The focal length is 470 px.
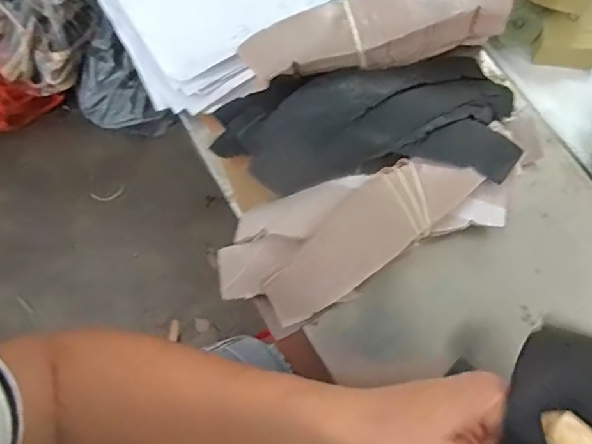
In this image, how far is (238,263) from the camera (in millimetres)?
327

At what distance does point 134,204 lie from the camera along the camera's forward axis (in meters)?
1.172

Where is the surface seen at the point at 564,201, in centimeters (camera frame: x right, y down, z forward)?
(19.6, -1.5, 32.3)

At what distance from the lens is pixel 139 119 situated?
1125 millimetres

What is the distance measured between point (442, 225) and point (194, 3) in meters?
0.260

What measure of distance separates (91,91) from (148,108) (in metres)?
0.132

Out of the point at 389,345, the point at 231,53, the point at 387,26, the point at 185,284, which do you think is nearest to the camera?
the point at 387,26

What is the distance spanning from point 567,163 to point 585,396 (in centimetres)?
18.5

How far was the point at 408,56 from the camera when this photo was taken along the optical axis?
33.7 cm

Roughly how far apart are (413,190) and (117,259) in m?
0.991

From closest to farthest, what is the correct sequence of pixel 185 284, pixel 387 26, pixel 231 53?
pixel 387 26 < pixel 231 53 < pixel 185 284

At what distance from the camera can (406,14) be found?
11.61 inches

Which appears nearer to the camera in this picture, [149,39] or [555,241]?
[555,241]

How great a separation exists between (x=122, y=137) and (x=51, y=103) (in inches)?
8.36

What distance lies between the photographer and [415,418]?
0.227m

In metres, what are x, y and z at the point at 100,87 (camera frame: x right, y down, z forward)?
(-0.442, -0.312, 1.119)

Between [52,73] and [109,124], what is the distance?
0.155 meters

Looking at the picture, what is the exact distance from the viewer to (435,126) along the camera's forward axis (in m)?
0.307

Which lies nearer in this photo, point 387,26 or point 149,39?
point 387,26

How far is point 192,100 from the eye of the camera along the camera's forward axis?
36.9cm

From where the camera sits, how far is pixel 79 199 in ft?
4.006

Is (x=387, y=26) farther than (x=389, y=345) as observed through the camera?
No

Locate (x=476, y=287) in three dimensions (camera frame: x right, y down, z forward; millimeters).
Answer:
(126, 45, 321)
